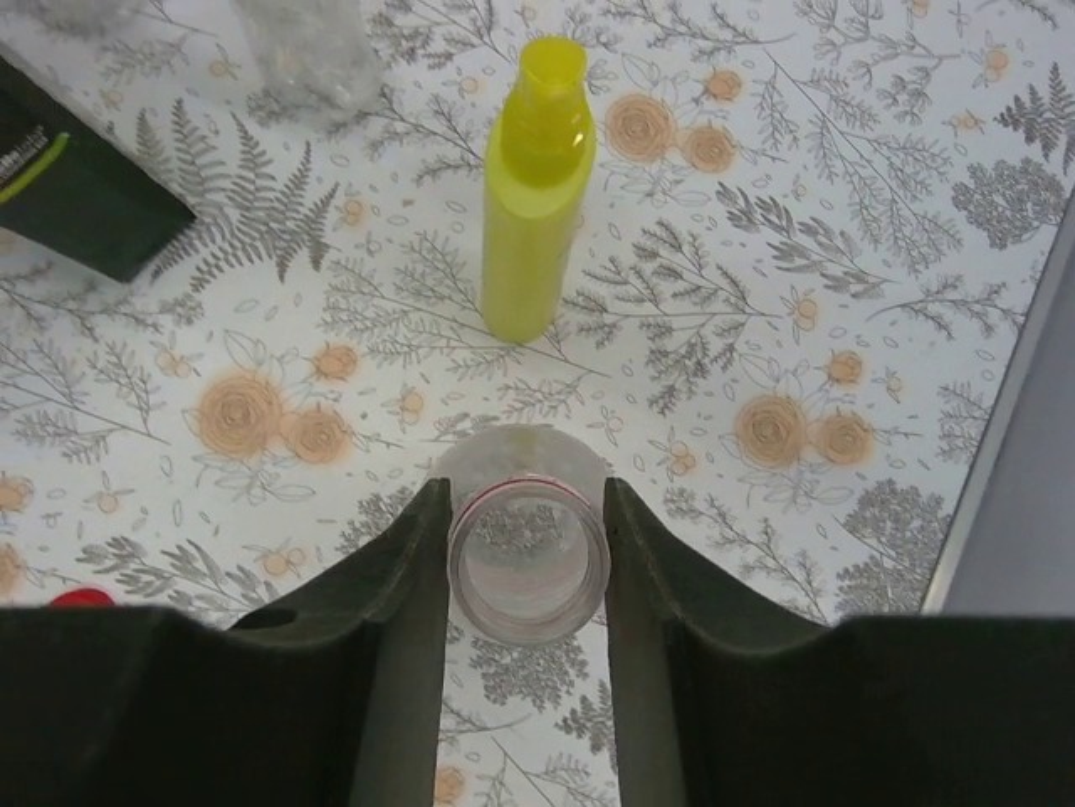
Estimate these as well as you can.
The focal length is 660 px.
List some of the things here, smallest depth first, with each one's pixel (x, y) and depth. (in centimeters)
yellow bottle: [541, 150]; 17.1 cm
dark green box: [64, 187]; 26.1 cm
red object: [88, 597]; 32.1 cm

